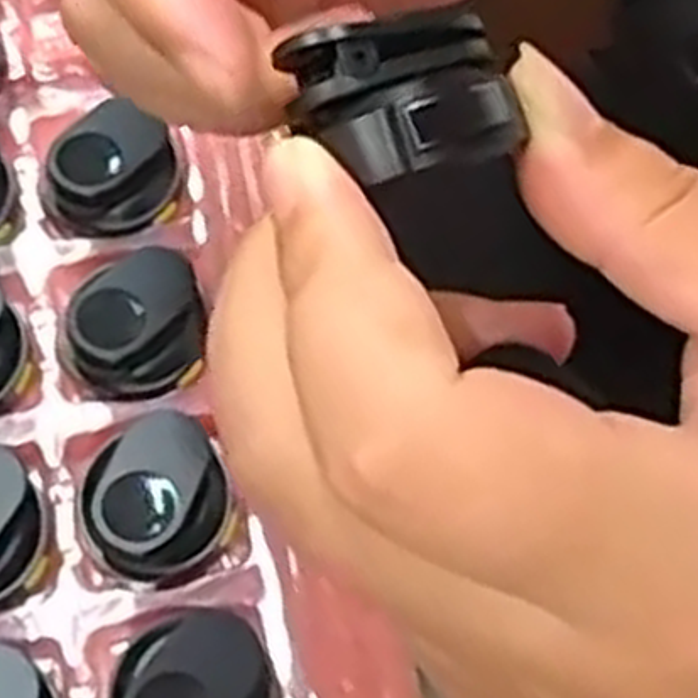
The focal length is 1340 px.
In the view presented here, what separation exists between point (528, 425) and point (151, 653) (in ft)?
0.415

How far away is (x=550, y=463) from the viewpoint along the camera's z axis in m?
0.142

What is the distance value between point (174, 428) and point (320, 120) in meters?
0.108

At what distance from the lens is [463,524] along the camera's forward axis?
0.142 meters

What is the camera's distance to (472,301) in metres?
0.200

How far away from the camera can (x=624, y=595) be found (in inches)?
5.76

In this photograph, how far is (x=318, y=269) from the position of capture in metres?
0.153

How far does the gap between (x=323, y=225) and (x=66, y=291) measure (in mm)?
133

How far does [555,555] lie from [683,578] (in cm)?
1.4

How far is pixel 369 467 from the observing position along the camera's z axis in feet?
0.464

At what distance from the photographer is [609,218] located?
173 mm

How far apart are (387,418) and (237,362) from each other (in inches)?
1.38

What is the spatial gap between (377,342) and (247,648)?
11.4 centimetres

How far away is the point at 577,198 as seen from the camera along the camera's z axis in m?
0.173

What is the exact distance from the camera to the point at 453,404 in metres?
0.143

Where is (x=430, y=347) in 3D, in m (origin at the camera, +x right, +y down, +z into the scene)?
(0.009, 0.000, 0.146)

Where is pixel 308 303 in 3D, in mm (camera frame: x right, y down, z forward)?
(-5, -5, 151)

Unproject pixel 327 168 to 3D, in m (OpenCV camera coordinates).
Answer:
(-0.003, -0.022, 0.162)
